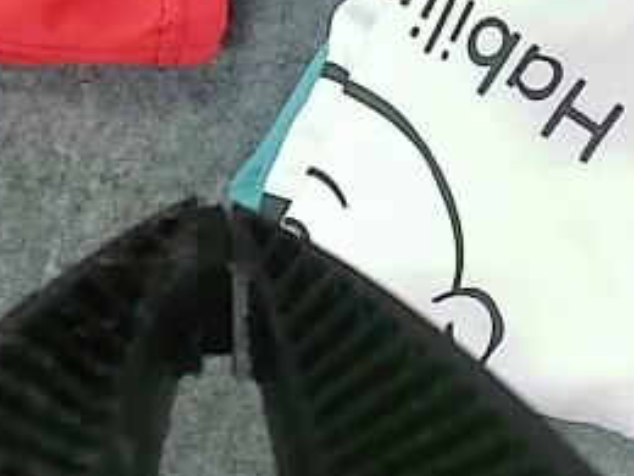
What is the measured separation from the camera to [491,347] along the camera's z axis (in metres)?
0.301

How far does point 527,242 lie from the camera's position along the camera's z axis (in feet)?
0.974

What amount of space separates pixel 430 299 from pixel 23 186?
0.111 meters

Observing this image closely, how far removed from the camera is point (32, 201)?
29.5 centimetres

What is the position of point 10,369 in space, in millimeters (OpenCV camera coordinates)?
(-28, 12, 104)

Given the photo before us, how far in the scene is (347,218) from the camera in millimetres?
280

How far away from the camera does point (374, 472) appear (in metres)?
0.095

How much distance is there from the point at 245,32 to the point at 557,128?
8.9 cm

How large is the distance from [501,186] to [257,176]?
6.5 cm

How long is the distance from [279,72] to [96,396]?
217 millimetres

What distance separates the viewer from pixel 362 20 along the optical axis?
27.9cm

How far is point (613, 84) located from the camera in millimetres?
290

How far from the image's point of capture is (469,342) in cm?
29.9

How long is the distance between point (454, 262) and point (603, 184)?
47 millimetres

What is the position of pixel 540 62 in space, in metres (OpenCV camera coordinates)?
(0.058, -0.046, 0.286)

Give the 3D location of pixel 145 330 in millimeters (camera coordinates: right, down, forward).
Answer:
(-17, 9, 111)

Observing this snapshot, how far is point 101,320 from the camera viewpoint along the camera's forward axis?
11.3 centimetres
